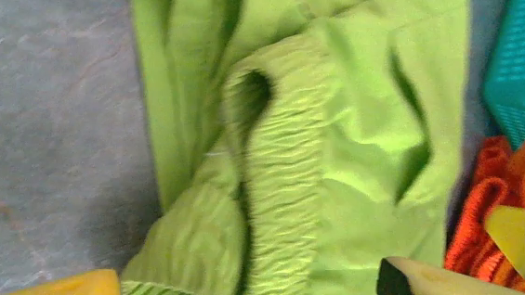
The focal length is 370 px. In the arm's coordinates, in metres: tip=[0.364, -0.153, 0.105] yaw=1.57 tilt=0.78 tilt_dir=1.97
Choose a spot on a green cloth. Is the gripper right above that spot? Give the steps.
Green cloth: at (304, 73)
Going straight down, the gripper lands at: (110, 197)
Offset right in the image ≈ 0.067 m
Offset up in the image ≈ 0.052 m
Image right, in the arm's axes = (cos(yaw), sin(yaw)) = (cos(1.57), sin(1.57)) = (0.001, 1.000)
Image up, in the arm's axes = (-sin(yaw), cos(yaw)) = (-1.000, 0.001)
Move = offset right × image right + offset up × image up = 0.067 × (0.001, 1.000) + 0.052 × (-1.000, 0.001) = (-0.052, 0.067) m
Target = tip + move = (0.364, -0.153) + (-0.052, 0.067) = (0.312, -0.086) m
Distance to move = √((-0.052)² + 0.067²) = 0.085 m
Lined up (within 0.02 m)? 0.085 ≥ 0.02, so no
